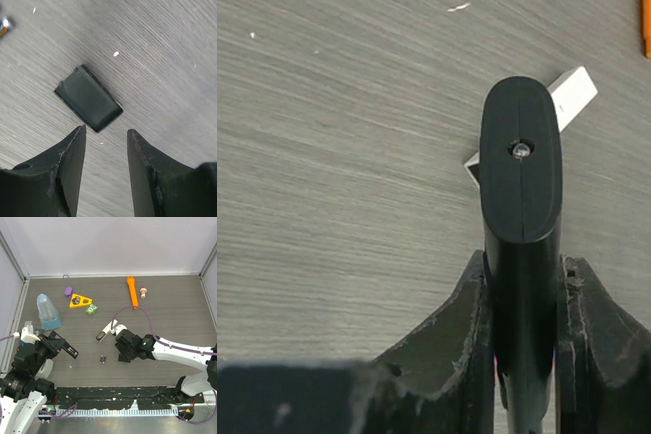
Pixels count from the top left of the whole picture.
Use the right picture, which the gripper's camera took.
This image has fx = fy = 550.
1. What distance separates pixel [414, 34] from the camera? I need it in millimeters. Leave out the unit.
396
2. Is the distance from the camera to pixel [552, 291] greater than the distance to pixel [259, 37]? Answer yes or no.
no
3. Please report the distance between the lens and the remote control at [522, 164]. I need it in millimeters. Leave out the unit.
96
